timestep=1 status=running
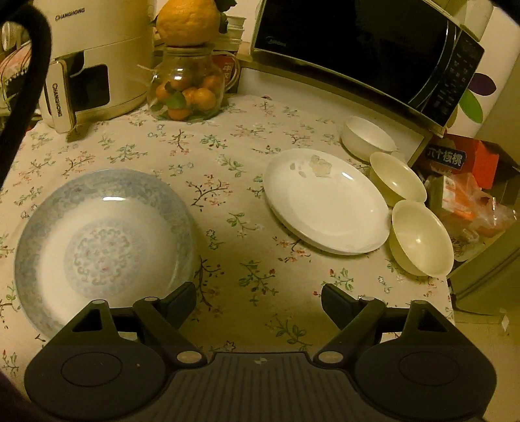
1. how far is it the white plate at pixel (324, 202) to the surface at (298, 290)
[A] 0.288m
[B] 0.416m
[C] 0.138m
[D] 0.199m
C
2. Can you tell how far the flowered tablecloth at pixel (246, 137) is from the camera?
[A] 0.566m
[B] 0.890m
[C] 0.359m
C
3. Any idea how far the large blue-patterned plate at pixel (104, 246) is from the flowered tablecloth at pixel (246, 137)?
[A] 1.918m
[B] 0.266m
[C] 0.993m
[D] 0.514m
B
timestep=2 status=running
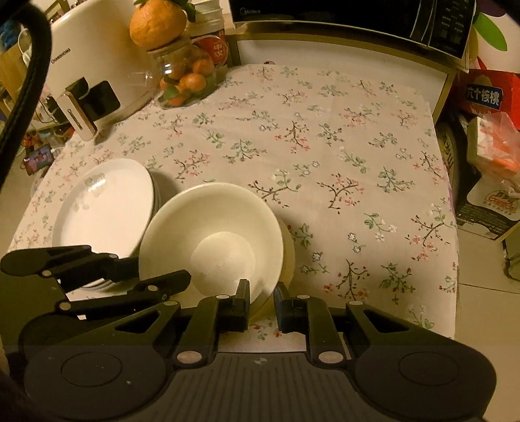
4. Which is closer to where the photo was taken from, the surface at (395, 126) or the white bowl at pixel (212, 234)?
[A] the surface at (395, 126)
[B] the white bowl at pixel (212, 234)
B
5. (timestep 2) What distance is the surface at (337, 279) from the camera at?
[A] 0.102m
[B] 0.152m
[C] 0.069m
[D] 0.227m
D
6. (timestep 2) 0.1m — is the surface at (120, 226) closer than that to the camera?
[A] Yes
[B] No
B
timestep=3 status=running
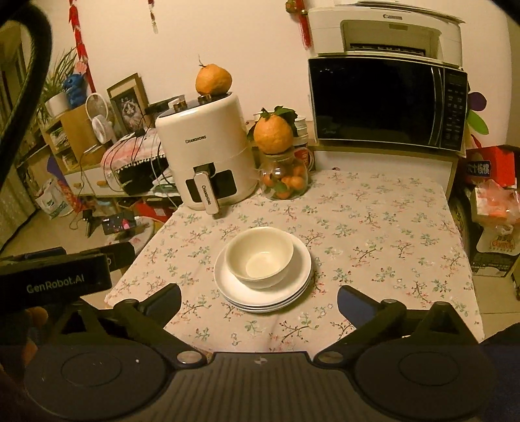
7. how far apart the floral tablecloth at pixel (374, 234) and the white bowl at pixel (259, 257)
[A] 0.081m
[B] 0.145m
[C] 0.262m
C
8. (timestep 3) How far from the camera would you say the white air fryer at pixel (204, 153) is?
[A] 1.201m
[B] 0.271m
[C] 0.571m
C
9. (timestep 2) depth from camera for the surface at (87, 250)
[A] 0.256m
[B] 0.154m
B
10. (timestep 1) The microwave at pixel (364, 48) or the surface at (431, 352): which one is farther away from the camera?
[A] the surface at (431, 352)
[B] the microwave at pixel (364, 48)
B
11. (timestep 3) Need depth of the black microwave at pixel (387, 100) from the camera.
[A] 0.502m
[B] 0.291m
A
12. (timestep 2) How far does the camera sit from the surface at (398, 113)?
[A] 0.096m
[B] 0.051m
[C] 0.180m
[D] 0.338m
D
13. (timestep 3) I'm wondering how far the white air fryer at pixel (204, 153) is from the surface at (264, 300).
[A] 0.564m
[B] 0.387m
B
